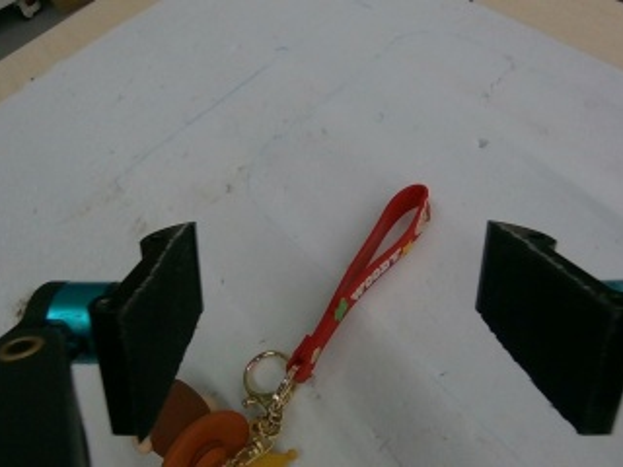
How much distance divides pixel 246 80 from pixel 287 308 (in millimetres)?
161

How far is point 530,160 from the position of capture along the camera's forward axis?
8.88 inches

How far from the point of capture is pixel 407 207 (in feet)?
0.709

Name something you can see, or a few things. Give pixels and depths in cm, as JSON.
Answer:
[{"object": "red strap", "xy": [366, 269], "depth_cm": 19.4}]

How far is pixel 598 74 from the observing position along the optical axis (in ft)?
0.806

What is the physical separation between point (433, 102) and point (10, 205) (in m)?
0.268

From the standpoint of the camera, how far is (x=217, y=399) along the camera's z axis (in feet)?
0.617

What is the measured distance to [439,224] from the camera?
215 mm

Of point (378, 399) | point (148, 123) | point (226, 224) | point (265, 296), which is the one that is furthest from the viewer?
point (148, 123)

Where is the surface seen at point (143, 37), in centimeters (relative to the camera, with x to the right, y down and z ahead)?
(-12.9, -15.0, 31.8)

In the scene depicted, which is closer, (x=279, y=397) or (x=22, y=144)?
(x=279, y=397)

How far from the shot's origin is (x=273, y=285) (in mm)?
210

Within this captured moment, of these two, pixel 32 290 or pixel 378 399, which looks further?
pixel 32 290

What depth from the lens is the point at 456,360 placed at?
0.603ft

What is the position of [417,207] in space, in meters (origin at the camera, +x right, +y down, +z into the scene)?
(0.054, -0.013, 0.219)

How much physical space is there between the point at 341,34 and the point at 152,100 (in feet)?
0.448

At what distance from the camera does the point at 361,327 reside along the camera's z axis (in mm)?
195

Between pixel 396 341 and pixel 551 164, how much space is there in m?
0.125
